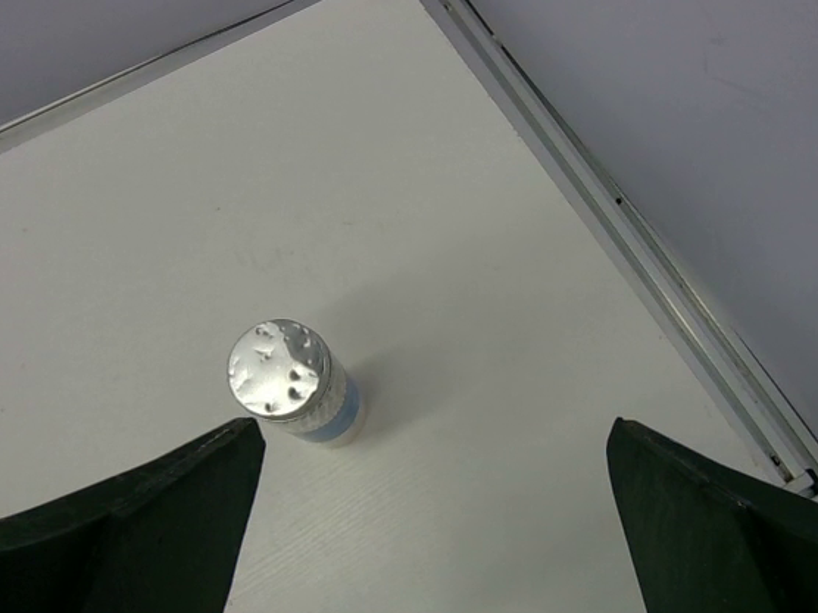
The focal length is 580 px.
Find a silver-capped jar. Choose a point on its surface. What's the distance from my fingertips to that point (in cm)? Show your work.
Where the fingertips would meet: at (430, 431), depth ~ 14.9 cm
Silver-capped jar: at (286, 378), depth ~ 32.0 cm
Ahead = object depth - fingertip depth = 32.0 - 14.9 = 17.1 cm
Right of the fingertips ~ -8.0 cm
Down from the fingertips ~ -0.5 cm
Distance = sqrt(ahead**2 + right**2 + down**2) = sqrt(17.1**2 + (-8.0)**2 + (-0.5)**2) = 18.9 cm
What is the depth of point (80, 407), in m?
0.47
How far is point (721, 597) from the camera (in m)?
0.09
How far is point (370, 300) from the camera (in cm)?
49.1
